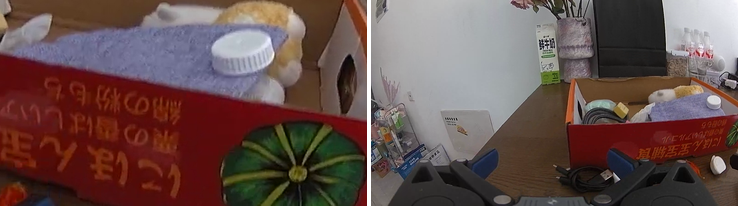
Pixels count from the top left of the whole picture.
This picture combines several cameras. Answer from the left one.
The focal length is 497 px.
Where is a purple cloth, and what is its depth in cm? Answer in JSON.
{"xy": [146, 55], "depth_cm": 25.6}
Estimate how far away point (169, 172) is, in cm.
20.7
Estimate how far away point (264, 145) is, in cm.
19.4
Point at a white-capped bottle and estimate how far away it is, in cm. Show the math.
Pixel: (242, 55)
Edges: (211, 56), (273, 49)
Apparent size = sqrt((273 - 211)**2 + (56 - 49)**2) = 62 px
Actual size ~ 2.9 cm
Depth = focal length * actual size / apparent size = 497 * 2.9 / 62 = 23.2 cm
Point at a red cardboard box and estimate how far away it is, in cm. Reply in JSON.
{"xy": [99, 128], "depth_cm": 20.3}
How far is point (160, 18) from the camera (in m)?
0.36
